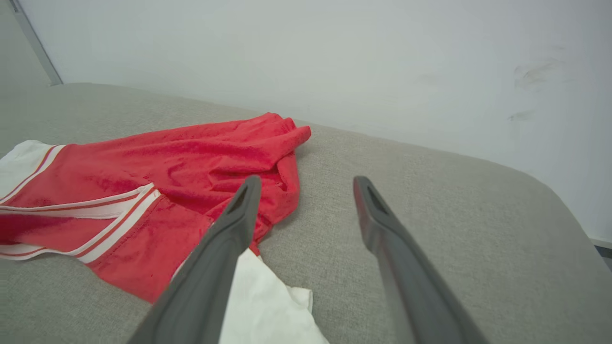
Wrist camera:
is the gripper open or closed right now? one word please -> open
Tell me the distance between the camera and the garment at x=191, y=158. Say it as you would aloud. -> thirty-one centimetres
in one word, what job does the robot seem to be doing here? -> folding
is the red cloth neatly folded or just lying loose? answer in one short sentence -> it's lying loose and crumpled on the grey surface.
